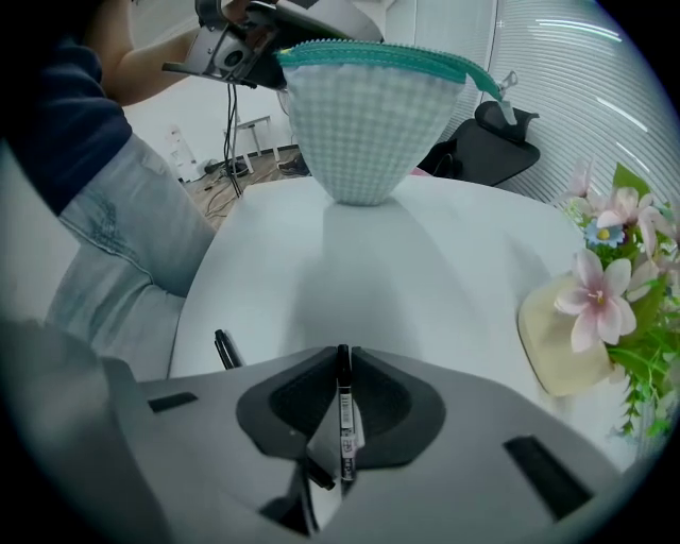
Estimate how far from the lens the spot at pixel (x=388, y=166) is. Reply in plain English.
The spot at pixel (x=388, y=166) sits 140 mm from the camera.
I'd like the distance from the camera to the spot at pixel (x=458, y=291). Reply in plain English.
The spot at pixel (x=458, y=291) sits 140 mm from the camera.
For the spot at pixel (x=408, y=158) and the spot at pixel (x=421, y=210), which is farther from the camera? Reply in plain English.
Depth comparison of the spot at pixel (x=408, y=158) and the spot at pixel (x=421, y=210): the farther is the spot at pixel (x=421, y=210).
Camera-wise, the spot at pixel (x=325, y=122) or the spot at pixel (x=405, y=164), which is closer? Reply in plain English.
Comparing the spot at pixel (x=325, y=122) and the spot at pixel (x=405, y=164), the smaller distance from the camera belongs to the spot at pixel (x=325, y=122).
What's the distance to the spot at pixel (x=302, y=344) from the camera position? Reply in plain English.
Seen from the camera, the spot at pixel (x=302, y=344) lies at a depth of 119 mm.
If you stretched a string from the spot at pixel (x=302, y=344) straight to the spot at pixel (x=325, y=122), how long would it be? Reply in plain English.
Straight-line distance, the spot at pixel (x=302, y=344) to the spot at pixel (x=325, y=122): 178 mm.
